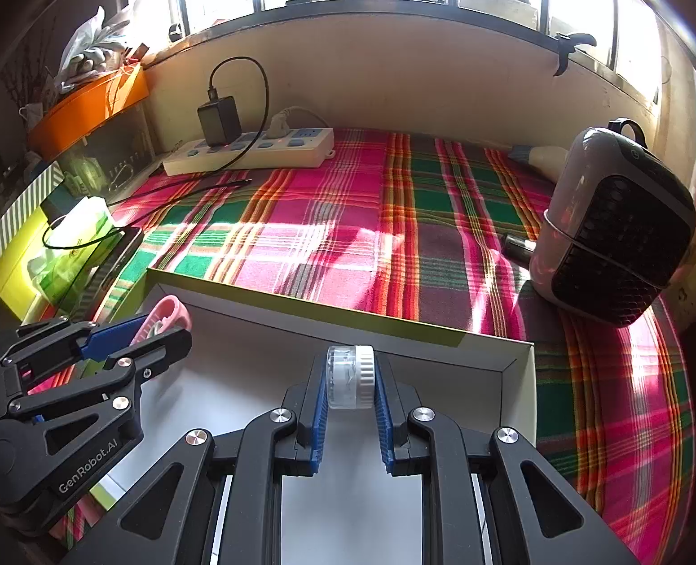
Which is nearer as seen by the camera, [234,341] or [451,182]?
[234,341]

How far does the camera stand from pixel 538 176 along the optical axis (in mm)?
292

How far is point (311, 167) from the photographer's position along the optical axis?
29.5 centimetres

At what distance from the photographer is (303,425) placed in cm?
7.0

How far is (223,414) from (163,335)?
53mm

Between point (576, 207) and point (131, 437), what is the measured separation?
23.3 cm

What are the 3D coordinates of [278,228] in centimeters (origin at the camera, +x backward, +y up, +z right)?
(-22.4, 4.5, -5.8)

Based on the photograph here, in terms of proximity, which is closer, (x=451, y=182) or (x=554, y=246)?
(x=554, y=246)

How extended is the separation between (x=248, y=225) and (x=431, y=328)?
0.593 ft

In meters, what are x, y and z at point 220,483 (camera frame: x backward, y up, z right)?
(-0.057, -0.057, -0.036)

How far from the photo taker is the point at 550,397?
0.123m

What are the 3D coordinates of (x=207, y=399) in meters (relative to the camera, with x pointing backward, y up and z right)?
(-0.132, -0.066, -0.080)

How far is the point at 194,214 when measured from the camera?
0.253 m

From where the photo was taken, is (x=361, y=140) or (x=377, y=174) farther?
(x=361, y=140)

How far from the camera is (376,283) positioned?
0.183 meters

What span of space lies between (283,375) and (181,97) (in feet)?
1.639

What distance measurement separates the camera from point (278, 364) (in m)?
0.146

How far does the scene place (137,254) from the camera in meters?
0.219

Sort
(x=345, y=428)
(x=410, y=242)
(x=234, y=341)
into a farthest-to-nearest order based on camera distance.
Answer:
1. (x=410, y=242)
2. (x=234, y=341)
3. (x=345, y=428)

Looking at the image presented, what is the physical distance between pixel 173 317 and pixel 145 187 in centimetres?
34.0

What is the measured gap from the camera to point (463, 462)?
53mm

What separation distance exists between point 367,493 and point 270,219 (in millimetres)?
217

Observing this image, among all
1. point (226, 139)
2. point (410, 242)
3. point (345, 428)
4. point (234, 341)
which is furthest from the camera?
point (226, 139)
